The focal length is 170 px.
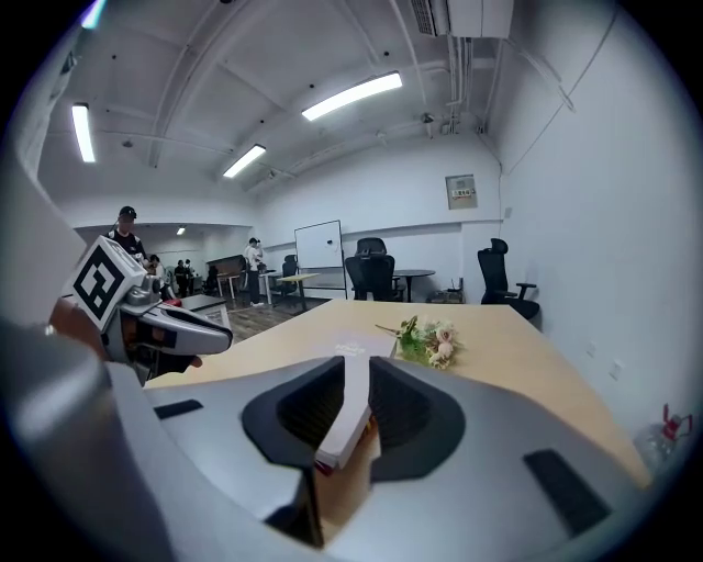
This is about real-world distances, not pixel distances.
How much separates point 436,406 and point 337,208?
11.277ft

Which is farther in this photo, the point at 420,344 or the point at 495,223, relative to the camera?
the point at 495,223

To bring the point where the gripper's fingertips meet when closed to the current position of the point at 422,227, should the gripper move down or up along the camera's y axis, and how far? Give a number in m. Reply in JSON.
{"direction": "up", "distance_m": 0.884}

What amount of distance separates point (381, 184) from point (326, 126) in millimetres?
1400

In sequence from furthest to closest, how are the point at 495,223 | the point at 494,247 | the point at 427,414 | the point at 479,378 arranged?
the point at 495,223 > the point at 494,247 > the point at 479,378 > the point at 427,414

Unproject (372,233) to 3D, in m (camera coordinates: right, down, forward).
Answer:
(0.287, -0.811, 3.007)

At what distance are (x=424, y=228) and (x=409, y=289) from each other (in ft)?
3.485

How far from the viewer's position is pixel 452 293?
2327 millimetres

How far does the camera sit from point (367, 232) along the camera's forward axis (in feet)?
9.930

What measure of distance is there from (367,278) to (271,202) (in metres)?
3.920

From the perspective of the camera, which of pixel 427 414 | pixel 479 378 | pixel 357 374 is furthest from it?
pixel 479 378

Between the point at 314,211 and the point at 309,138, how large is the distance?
1.458m

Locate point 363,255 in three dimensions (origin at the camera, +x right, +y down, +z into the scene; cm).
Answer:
(5.3, -20.7, 156.4)

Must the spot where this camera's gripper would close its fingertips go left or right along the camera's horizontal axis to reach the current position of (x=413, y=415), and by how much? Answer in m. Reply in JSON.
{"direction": "right", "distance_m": 0.036}

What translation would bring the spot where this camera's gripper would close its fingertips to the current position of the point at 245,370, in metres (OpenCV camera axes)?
(-0.291, 0.196, 0.249)

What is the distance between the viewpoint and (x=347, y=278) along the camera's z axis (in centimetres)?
322.6

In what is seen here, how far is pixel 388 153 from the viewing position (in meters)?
2.544

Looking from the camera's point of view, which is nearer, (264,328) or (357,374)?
(357,374)

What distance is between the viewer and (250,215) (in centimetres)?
411.8

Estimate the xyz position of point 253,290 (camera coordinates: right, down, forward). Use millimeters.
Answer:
(-2534, 329, 3626)

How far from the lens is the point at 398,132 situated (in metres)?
2.252

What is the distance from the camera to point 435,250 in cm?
259.8

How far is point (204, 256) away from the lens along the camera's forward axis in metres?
4.661

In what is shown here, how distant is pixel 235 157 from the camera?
2.444m

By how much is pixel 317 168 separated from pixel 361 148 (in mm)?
1070

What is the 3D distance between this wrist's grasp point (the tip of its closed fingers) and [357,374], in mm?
176

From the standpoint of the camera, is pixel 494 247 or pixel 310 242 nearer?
pixel 494 247
